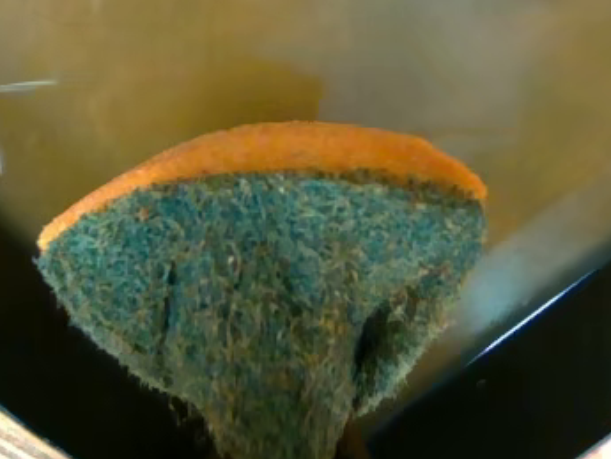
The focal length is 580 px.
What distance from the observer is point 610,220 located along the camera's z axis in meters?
0.151

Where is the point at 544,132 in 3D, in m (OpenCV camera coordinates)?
(0.056, -0.023, 0.135)

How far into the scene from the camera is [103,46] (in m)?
0.104

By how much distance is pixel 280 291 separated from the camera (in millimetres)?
70

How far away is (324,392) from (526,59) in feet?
0.300

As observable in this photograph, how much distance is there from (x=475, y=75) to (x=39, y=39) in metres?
0.088

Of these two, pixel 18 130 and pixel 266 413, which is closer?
pixel 266 413

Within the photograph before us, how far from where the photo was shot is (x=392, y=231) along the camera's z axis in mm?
72

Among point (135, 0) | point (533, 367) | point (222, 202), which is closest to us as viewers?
point (222, 202)

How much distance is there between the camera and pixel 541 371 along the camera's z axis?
14.7cm

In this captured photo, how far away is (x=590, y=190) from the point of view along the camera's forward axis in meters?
0.145

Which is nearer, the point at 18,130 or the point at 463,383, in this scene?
the point at 18,130

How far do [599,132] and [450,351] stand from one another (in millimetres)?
66

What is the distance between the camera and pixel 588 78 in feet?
0.435

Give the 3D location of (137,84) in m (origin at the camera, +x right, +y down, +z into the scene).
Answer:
(-0.032, -0.028, 0.108)

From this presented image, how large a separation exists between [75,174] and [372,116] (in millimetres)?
62

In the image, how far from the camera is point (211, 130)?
11.5 centimetres

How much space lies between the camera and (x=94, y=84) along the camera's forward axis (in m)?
0.106

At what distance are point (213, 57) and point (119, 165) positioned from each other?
0.092ft

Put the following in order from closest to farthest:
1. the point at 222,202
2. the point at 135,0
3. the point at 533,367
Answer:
the point at 222,202, the point at 135,0, the point at 533,367

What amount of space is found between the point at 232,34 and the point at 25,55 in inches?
1.48

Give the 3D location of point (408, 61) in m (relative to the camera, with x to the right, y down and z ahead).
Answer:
(0.021, -0.035, 0.119)

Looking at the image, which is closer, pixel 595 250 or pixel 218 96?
pixel 218 96
